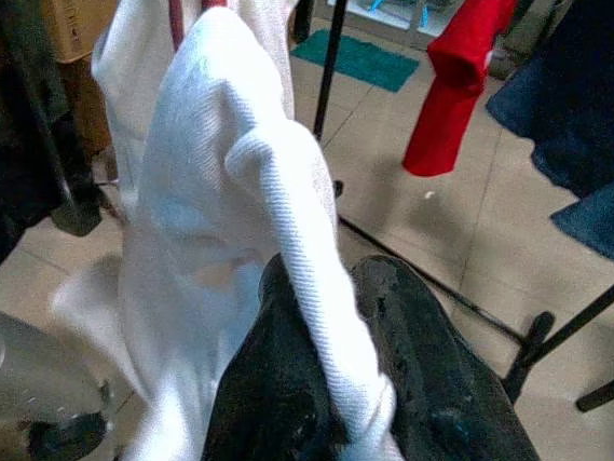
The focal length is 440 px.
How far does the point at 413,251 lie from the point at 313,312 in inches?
43.11

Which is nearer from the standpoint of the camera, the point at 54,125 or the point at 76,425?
the point at 76,425

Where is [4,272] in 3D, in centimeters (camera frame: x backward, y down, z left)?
(-98.6, 9.7, 69.5)

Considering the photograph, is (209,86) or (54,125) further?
(54,125)

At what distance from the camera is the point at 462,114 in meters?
0.73

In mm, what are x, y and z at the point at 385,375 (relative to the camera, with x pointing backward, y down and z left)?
(-61, 20, -11)

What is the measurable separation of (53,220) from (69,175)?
0.631 ft

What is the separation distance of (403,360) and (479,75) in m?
0.67

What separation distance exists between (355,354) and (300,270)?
14mm

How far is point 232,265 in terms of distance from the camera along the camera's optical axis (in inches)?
5.04

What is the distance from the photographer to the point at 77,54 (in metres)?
0.87

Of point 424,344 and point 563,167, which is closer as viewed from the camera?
point 424,344

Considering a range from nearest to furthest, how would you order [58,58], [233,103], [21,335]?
[233,103] → [21,335] → [58,58]

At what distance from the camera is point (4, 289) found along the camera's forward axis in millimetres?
953

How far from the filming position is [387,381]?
6.1cm

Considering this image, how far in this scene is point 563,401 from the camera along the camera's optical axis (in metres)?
0.90

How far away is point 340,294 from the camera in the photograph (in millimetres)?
62

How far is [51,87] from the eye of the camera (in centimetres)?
85.8

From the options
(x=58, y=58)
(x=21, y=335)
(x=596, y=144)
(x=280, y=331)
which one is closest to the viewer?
(x=280, y=331)

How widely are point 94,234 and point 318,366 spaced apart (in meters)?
1.17

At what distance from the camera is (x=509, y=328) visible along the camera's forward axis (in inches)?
38.59

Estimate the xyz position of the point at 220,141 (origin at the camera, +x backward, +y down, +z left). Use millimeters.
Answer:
(-96, -19, 19)

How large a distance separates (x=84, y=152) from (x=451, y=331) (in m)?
1.09
